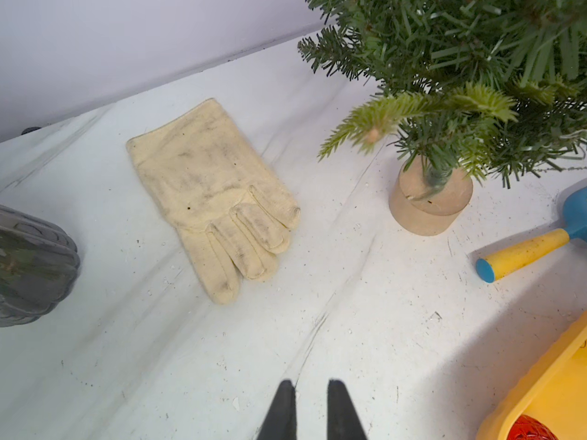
The distance from the camera to the marbled counter located at (x=167, y=380) comes out to 0.310 meters.
For the surface at (x=532, y=220) versus the surface at (x=10, y=97), closer to the camera is the surface at (x=532, y=220).
The distance between the lens and the surface at (x=201, y=400) is 0.300 meters.
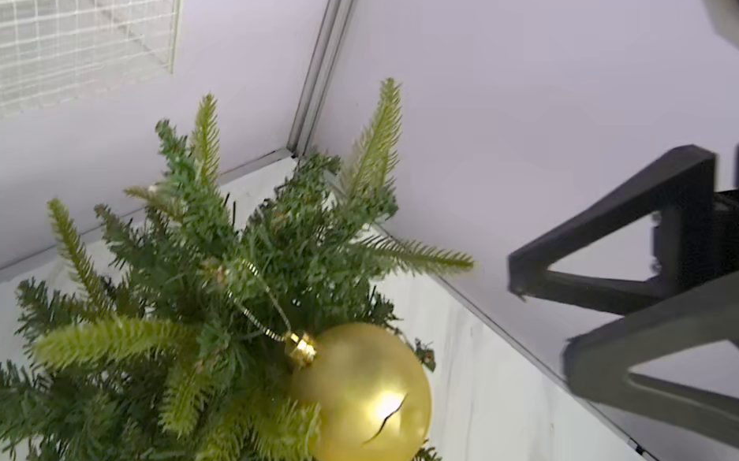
The distance from the camera to the surface at (x=465, y=94) comes out to 0.775 meters.
For the surface at (x=477, y=403) versus the surface at (x=579, y=224), closer to the camera is the surface at (x=579, y=224).
The distance between the lens and the matte gold ornament located at (x=363, y=399) is 0.205 meters.
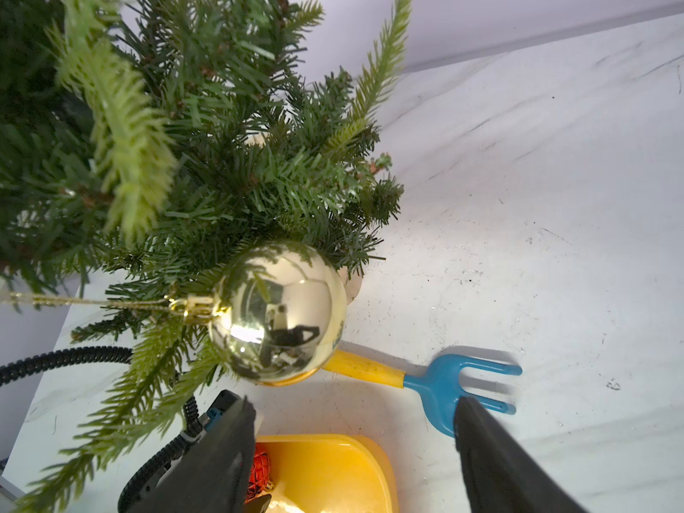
The distance from the camera to the shiny gold ornament located at (x=278, y=313) comes out to 0.113 meters.
For the surface at (x=23, y=153) versus the surface at (x=156, y=272), closer to the camera is the surface at (x=23, y=153).
The distance between the lens and the surface at (x=41, y=218) is 0.103 meters.
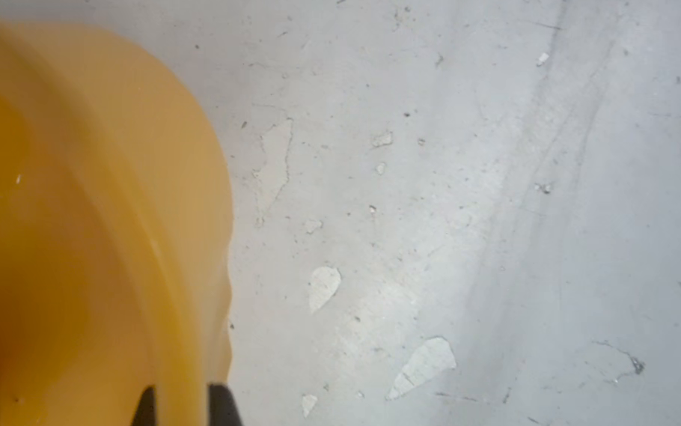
The distance from the camera to the surface at (x=680, y=204) comes out to 0.211 meters.
The distance between the lens and the surface at (x=513, y=126) is 0.199 meters.
